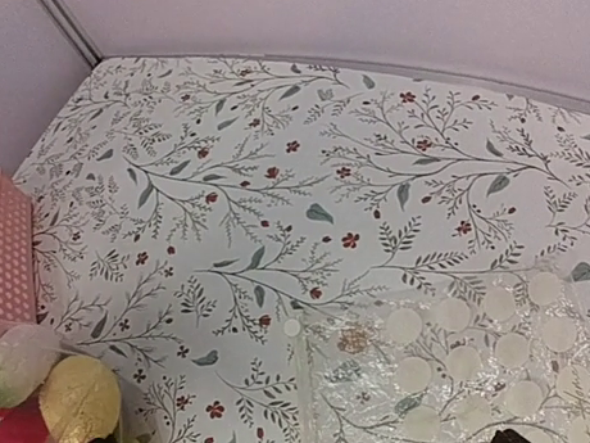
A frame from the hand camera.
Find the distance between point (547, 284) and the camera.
32.2 cm.
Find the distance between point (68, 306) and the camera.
47.2 cm.
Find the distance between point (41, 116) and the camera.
74.4 cm.
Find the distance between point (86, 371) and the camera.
30.9 cm.
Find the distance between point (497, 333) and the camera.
32.8 cm.
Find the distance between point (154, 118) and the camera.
60.3 cm.
